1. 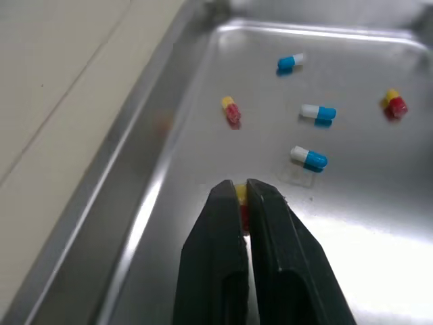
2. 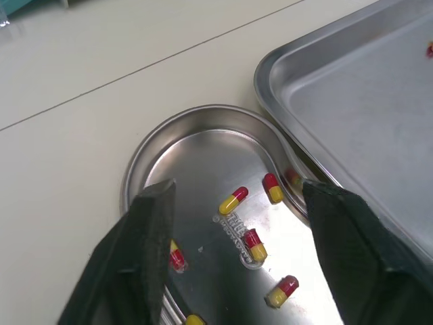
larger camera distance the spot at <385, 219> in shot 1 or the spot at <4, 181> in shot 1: The spot at <4, 181> in shot 1.
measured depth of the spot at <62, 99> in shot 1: 20.9 cm.
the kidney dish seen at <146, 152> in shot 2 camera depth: 18.7 cm.
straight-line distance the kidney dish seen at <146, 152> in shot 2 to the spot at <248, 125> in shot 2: 7.9 cm.
